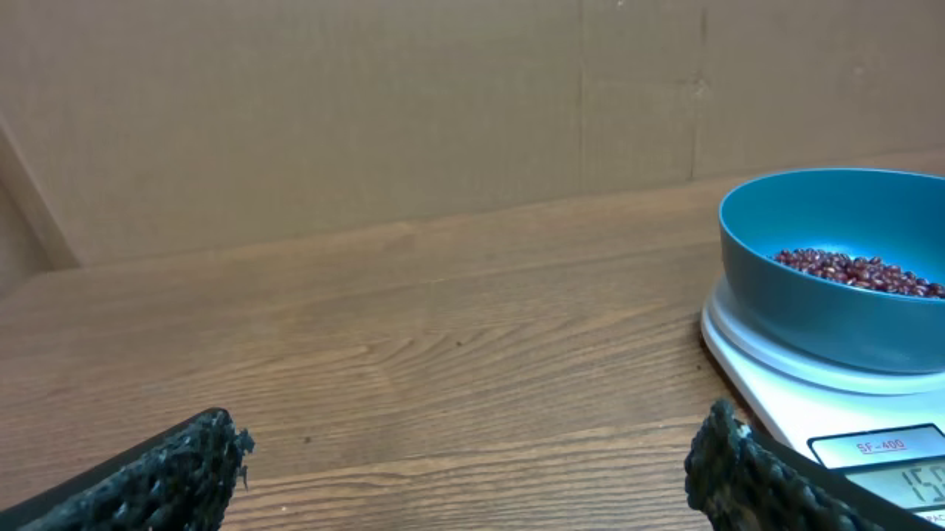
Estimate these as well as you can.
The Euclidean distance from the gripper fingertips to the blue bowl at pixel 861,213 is 38 cm.
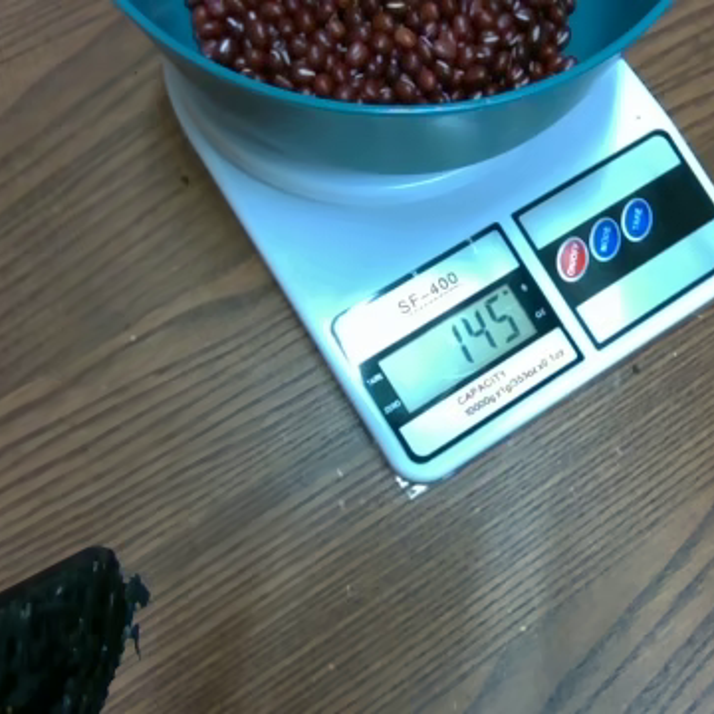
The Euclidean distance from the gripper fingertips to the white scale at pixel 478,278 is 14 cm.
